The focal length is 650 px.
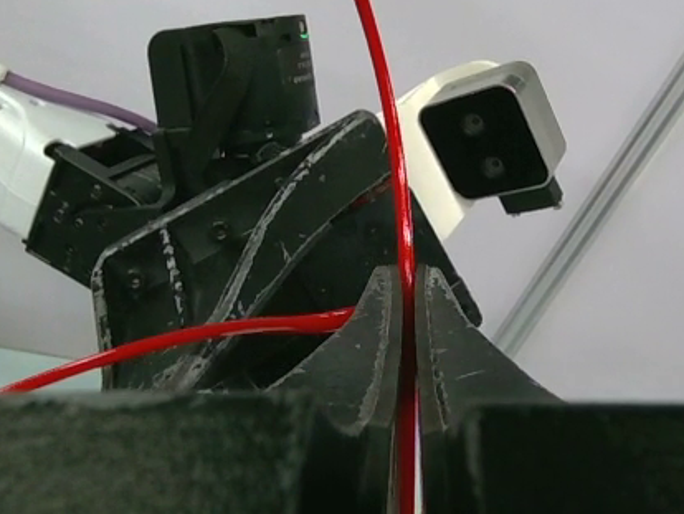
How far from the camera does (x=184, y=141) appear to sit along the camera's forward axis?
30.2 centimetres

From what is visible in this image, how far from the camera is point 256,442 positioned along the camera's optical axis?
0.035 m

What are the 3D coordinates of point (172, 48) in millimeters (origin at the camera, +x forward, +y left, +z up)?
(300, 77, 96)

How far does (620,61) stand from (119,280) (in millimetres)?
713

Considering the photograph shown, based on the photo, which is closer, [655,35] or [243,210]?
[243,210]

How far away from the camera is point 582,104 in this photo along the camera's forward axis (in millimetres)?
772

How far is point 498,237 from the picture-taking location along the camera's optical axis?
861mm

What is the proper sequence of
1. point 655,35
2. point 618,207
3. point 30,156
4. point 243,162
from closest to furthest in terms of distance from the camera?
point 243,162 < point 30,156 < point 655,35 < point 618,207

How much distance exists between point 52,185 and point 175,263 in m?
0.140

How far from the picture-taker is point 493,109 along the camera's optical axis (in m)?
0.233

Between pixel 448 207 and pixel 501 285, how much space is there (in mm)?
672

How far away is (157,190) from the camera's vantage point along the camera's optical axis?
336 mm

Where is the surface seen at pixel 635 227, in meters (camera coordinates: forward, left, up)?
(0.793, -0.376, 0.037)

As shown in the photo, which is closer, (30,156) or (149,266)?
(149,266)

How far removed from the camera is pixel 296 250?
0.704 ft

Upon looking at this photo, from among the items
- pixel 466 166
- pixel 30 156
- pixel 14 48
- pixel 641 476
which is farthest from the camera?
pixel 14 48

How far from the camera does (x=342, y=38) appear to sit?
69.4 centimetres

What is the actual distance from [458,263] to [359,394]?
811 mm

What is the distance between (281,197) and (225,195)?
26 mm

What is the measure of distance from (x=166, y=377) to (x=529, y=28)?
0.660 m

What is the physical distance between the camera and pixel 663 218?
0.754 m

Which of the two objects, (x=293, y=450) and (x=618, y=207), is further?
(x=618, y=207)

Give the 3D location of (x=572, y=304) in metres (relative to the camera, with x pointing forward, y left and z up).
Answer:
(0.863, -0.316, -0.066)
